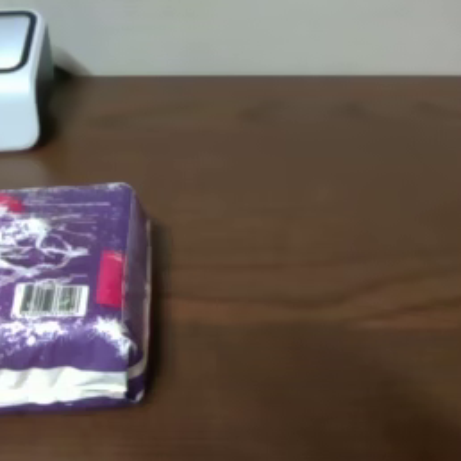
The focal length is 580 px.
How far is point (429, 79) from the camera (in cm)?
59.3
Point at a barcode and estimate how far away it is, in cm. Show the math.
Location: (43, 301)
Endpoints: (15, 300), (86, 300)
Size in the image = 86 − 15 = 71 px
True size ≈ 3.1 cm
Depth = focal length × true size / size in the image = 580 × 3.1 / 71 = 25.3 cm
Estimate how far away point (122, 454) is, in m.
0.252
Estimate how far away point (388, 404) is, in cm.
27.1
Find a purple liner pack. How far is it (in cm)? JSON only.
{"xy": [16, 277], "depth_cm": 26.4}
